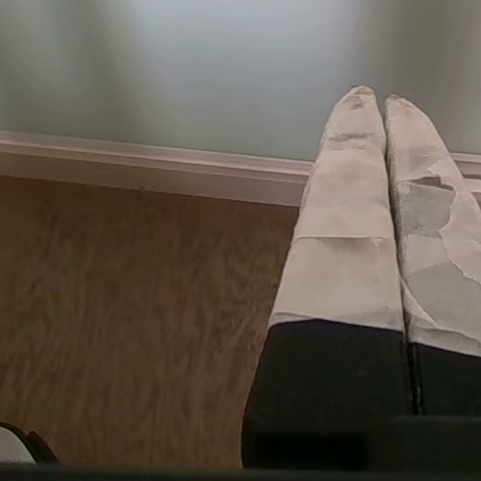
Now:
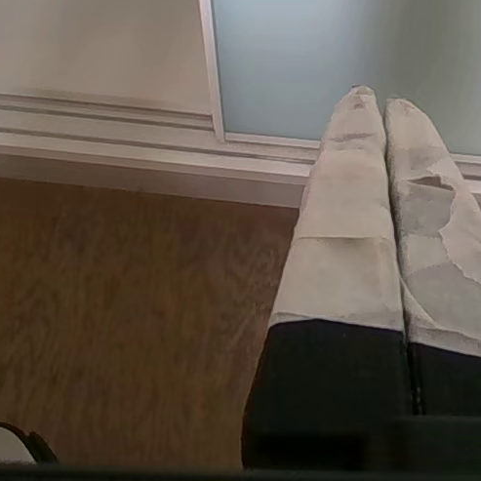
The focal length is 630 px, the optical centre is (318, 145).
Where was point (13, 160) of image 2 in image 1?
[12, 158]
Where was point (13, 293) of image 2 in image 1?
[12, 291]
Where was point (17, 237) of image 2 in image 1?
[16, 235]
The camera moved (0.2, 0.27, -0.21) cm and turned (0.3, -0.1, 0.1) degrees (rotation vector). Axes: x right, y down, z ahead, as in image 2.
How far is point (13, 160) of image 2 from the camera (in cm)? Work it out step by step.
In image 1: (12, 158)
Lens distortion: small
Corrected for the turn = (12, 158) rotated by (-0.3, 0.1, -0.1) degrees = (13, 162)
Shift in y = 162 - 160 = 2 px, too small to triangulate
Depth by eye ≈ 84.9 cm
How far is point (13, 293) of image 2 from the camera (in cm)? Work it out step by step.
In image 1: (12, 291)
Lens distortion: small
Corrected for the turn = (12, 291) rotated by (-0.3, 0.1, -0.1) degrees = (13, 295)
Shift in y = 295 - 293 = 2 px, too small to triangulate
Depth by eye ≈ 77.7 cm
